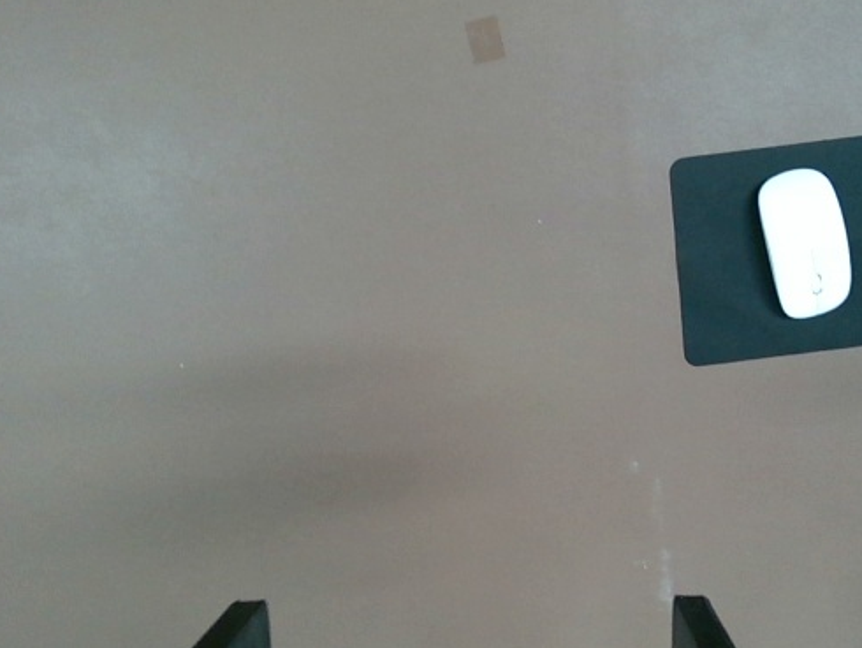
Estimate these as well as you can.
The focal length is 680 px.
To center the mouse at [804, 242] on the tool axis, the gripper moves 224 millimeters to the right and 114 millimeters up.
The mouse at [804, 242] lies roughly 435 millimeters from the fingertips.
